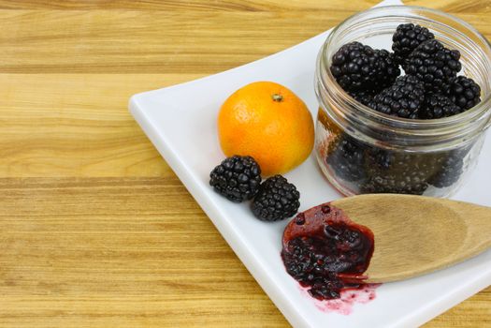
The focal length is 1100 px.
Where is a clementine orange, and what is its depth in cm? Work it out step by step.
Location: (267, 126)
Edge pixels: (223, 104), (310, 150)
Apparent size = √((310 - 223)² + (150 - 104)²) = 98 px
Real size ≈ 5.1 cm
Distance = focal length · real size / apparent size = 1100 · 5.1 / 98 = 57.2 cm
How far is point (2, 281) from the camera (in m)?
0.546
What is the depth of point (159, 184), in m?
0.593
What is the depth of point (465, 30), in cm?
58.4
